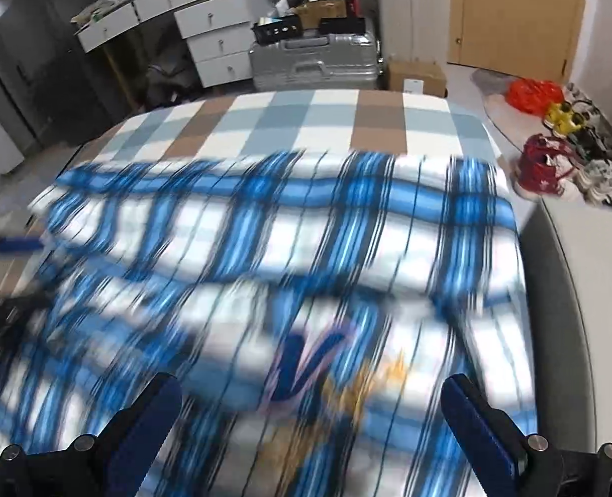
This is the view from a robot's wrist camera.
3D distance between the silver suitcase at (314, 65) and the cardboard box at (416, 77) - 394 mm
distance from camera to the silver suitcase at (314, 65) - 989 mm
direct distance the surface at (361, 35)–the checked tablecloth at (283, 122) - 826 mm
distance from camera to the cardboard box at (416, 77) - 1023 mm
